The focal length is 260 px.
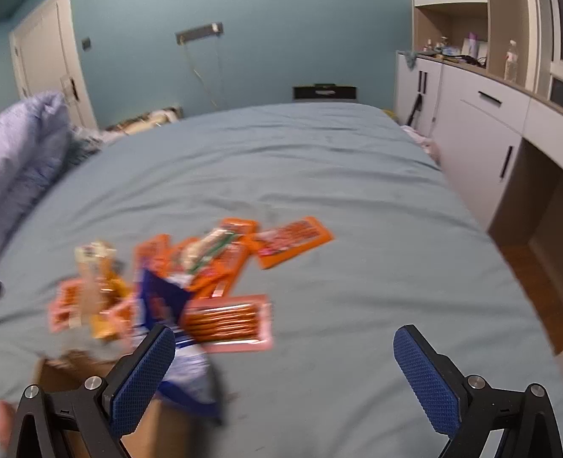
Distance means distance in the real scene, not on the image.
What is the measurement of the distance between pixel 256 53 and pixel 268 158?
131.6 centimetres

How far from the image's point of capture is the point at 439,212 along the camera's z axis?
400mm

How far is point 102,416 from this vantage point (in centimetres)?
4.7

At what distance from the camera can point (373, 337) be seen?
0.252 meters

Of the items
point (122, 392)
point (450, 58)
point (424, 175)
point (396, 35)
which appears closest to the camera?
point (122, 392)

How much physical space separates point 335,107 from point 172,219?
74.2 centimetres

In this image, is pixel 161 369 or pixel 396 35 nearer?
pixel 161 369

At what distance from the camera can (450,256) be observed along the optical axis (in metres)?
0.327

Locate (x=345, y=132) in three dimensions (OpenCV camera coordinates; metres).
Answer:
(0.176, -0.272, 0.695)

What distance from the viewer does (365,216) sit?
0.407m

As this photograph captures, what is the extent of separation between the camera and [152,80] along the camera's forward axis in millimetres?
1512

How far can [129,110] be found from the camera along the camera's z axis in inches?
64.05

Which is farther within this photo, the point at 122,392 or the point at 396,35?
the point at 396,35

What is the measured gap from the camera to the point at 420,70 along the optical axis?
1179mm

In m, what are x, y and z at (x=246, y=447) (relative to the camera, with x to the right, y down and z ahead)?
(-0.032, 0.193, 0.175)

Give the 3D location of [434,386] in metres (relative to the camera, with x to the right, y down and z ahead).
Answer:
(0.052, 0.052, 0.067)

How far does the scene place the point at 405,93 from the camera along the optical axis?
1419 mm

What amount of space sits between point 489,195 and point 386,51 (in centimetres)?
120.0

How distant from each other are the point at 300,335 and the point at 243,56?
5.725 feet

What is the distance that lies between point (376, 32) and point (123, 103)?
1858 millimetres

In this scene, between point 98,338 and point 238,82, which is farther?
point 238,82

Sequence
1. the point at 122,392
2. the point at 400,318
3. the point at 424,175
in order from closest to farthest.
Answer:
the point at 122,392 < the point at 400,318 < the point at 424,175

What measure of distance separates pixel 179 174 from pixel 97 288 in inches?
13.51
